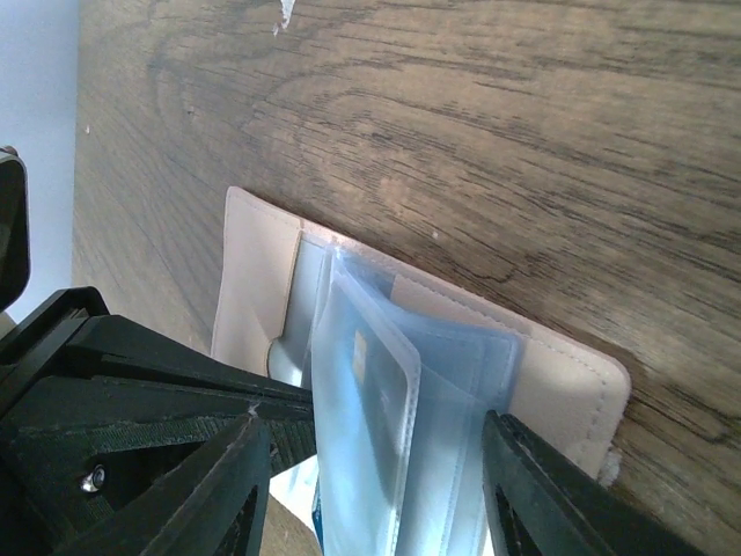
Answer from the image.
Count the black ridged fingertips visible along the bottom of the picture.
Two

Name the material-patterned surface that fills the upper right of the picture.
Wood-grain tabletop

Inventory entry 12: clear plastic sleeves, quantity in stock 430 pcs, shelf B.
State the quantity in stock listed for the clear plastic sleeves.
430 pcs

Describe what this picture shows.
A black robotic gripper is positioned around the clear plastic sleeves of an open, pale pink wallet-like holder lying on a brown wood-grain surface.

Is the card holder near (261, 248) higher or lower than the gripper's aim point in the wrist camera, and by what distance? Roughly is fine. Say it as you would aloud.
up one centimetre

